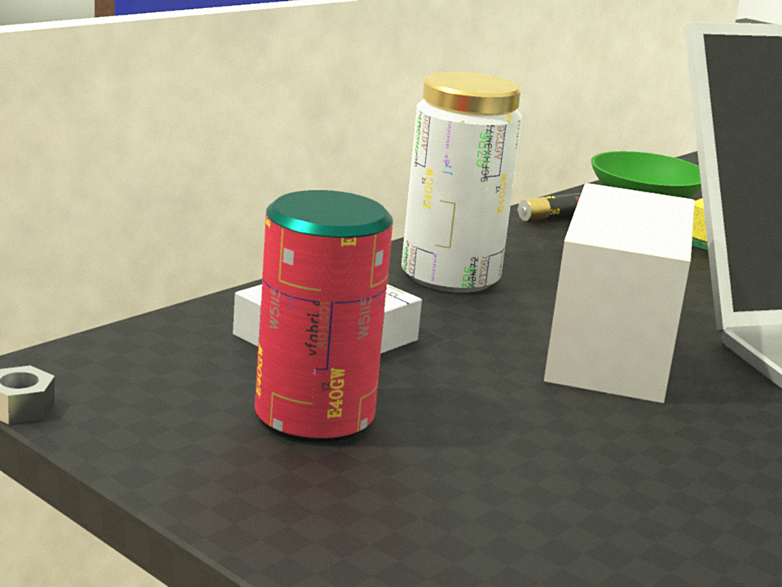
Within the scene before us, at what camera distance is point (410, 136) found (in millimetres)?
1433

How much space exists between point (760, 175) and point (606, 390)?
0.705ft

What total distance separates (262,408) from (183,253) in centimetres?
56.0

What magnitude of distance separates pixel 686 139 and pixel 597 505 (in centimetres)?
136.2

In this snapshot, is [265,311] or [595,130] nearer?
[265,311]

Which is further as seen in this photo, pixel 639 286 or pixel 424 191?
pixel 424 191

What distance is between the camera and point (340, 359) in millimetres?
668

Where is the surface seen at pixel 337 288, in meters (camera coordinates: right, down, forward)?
(-0.027, -0.003, 0.652)

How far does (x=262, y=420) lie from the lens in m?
0.69

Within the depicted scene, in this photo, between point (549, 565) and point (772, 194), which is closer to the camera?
point (549, 565)

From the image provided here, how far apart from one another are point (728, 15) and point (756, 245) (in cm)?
112.7

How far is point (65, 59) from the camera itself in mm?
1061

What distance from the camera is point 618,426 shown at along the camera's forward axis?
2.420 feet

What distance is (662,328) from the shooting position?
2.475 ft

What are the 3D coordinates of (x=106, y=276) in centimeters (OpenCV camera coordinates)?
(-25.7, -1.5, 116.6)

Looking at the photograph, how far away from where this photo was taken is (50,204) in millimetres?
1095

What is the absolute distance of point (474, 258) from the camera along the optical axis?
0.90 metres
